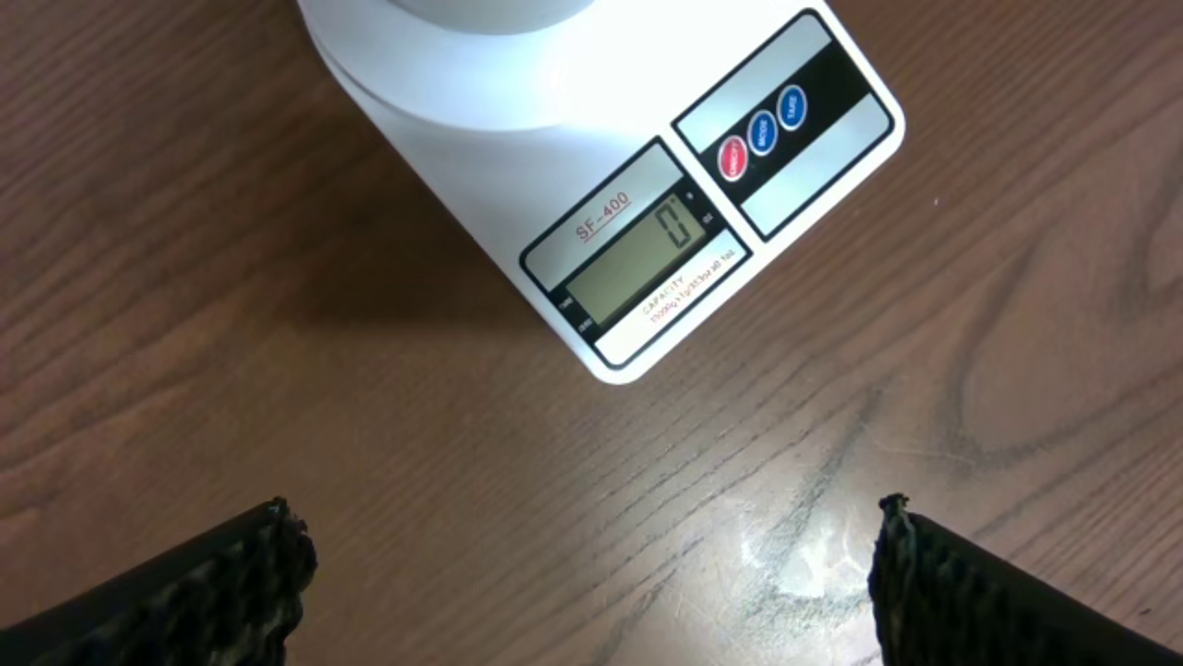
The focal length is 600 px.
[request] In m, what is the displacement from the camera's optical center to the display? Use the axes x right, y down, z forward.
[reply] 0.024, -0.035, 0.217
